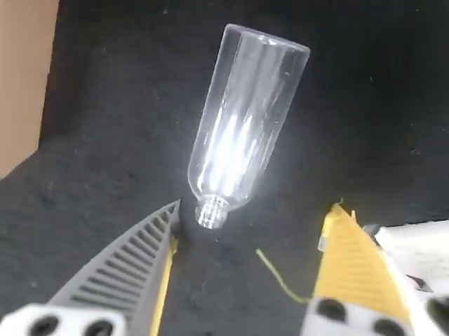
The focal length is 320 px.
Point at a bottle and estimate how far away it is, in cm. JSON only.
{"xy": [245, 120], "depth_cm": 16.8}
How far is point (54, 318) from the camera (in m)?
0.072
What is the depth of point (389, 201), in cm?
21.5
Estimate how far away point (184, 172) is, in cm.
21.6
